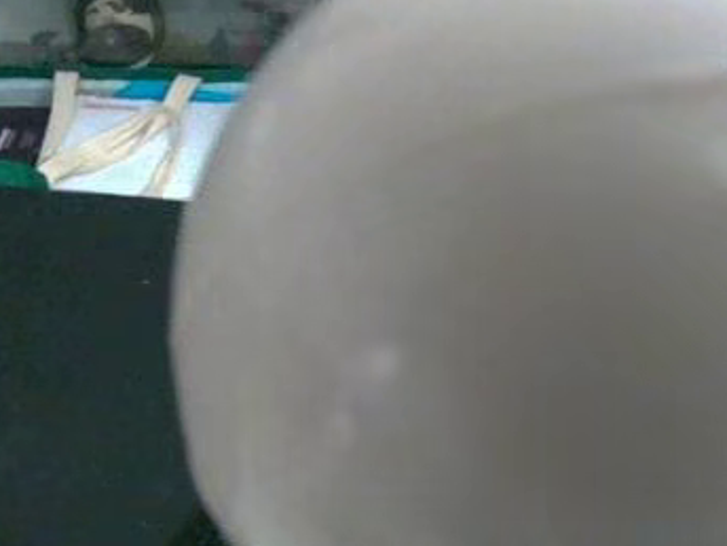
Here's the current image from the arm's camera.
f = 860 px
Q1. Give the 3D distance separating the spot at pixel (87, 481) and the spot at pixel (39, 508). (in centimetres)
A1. 2.6 cm

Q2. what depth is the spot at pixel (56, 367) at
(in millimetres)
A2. 473 mm

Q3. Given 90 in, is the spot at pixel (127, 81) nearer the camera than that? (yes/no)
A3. yes

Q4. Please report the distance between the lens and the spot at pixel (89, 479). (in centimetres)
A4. 41.9 cm

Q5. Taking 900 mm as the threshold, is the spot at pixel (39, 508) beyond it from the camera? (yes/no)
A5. no

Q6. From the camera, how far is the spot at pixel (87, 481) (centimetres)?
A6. 41.8 cm

